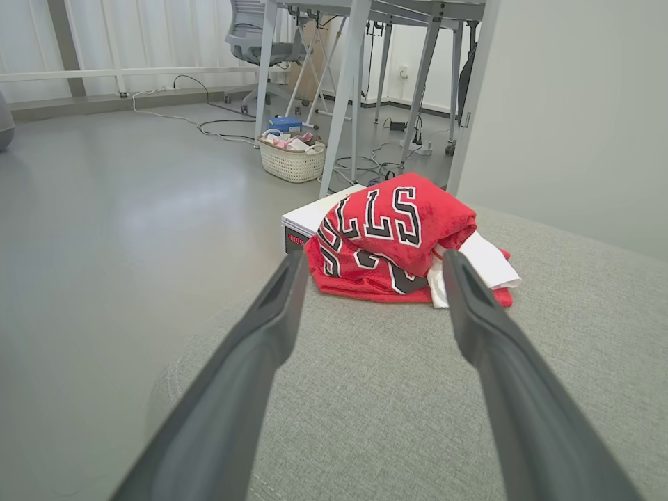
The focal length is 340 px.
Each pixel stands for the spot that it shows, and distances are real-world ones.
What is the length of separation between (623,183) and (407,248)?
0.564m

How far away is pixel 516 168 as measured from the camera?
2.312ft

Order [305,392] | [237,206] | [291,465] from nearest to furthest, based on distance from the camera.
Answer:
[291,465]
[305,392]
[237,206]

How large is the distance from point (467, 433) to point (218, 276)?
0.817 m

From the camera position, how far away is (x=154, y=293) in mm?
875

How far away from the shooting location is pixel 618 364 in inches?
10.20

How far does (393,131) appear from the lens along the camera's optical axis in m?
2.366

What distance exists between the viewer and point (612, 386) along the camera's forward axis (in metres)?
0.244

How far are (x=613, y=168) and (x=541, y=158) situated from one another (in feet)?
0.419

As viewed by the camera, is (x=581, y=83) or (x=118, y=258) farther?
(x=118, y=258)

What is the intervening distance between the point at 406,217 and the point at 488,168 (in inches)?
21.96

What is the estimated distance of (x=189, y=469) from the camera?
0.054 meters

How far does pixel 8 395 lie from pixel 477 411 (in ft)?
2.624

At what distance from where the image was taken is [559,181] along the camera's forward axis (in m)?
0.656

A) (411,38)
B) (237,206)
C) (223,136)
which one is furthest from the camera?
(411,38)

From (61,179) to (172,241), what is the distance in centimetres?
75.2

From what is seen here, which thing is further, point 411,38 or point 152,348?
point 411,38

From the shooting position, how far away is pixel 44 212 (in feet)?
3.910

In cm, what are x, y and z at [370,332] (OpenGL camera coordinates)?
(3.2, -7.1, -29.8)

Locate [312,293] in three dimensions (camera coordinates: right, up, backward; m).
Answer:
(-0.021, -0.042, -0.344)

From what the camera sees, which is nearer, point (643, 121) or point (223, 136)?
point (643, 121)

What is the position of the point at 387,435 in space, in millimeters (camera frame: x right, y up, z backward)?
(36, -126, -230)

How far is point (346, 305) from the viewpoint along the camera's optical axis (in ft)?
1.071
